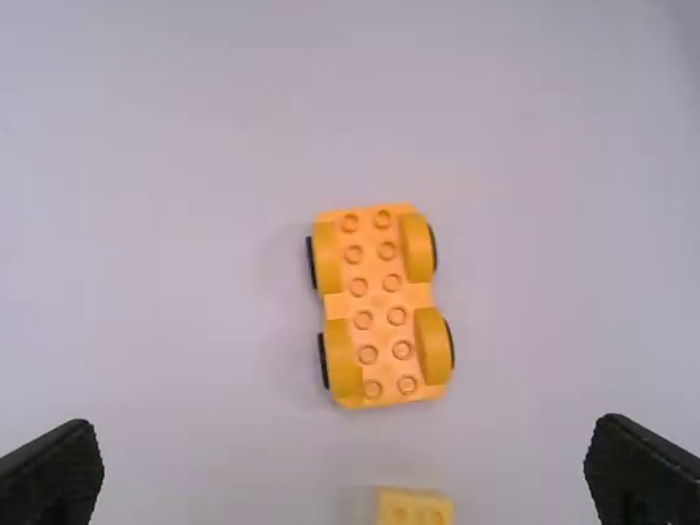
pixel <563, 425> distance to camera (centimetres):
25.0
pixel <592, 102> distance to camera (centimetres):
29.3
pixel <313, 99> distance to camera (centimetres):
28.7
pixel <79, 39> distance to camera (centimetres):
29.1
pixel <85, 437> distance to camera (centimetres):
9.0
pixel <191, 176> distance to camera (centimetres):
27.4
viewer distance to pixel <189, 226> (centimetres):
26.7
